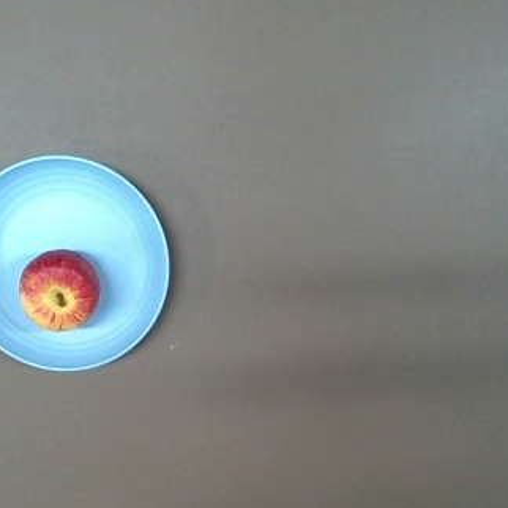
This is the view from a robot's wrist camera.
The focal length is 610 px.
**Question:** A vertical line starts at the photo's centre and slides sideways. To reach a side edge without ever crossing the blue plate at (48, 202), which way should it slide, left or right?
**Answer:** right

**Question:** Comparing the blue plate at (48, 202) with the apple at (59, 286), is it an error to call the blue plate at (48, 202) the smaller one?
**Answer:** yes

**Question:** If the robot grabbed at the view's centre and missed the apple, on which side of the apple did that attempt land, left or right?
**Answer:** right

